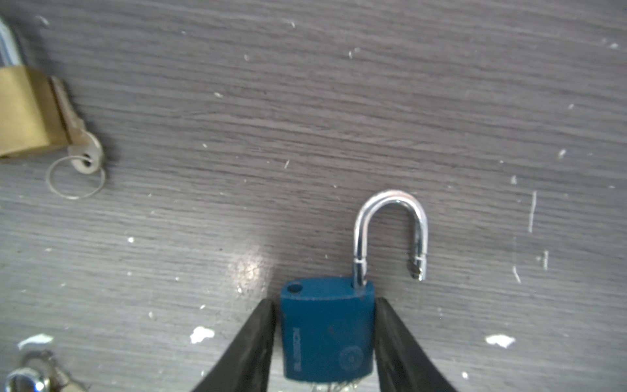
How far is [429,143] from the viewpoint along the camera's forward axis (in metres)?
0.090

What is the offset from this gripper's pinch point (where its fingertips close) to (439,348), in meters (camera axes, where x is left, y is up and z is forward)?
(-0.055, -0.019, 0.008)

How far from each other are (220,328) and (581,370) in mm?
170

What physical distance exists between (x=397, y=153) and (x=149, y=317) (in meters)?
0.128

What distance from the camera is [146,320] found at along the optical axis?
9.8 centimetres

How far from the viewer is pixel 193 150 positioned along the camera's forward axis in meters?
0.089

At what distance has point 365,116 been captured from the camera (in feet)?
0.288

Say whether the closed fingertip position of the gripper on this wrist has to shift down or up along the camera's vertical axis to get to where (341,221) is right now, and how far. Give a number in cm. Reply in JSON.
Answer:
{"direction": "up", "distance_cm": 3.7}

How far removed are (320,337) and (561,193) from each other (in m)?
0.115

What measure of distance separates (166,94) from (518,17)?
0.458ft

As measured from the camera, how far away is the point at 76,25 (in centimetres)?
8.2

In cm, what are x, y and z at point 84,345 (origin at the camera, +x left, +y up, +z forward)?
(10.8, -6.7, 9.9)

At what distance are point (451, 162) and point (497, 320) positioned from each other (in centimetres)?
7.3

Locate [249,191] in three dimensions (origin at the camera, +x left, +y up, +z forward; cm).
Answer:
(3.0, -0.1, 9.1)

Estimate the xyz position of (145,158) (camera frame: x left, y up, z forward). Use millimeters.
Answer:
(72, 11, 89)

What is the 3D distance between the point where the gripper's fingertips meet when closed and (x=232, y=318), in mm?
40

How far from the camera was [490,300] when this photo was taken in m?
0.099

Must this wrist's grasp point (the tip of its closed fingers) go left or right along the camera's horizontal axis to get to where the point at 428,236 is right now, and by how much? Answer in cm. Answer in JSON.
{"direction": "right", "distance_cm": 4.7}

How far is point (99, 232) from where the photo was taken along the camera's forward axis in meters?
0.093

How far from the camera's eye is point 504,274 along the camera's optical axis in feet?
0.319

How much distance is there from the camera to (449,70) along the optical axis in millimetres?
86

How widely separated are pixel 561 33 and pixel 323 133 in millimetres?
99
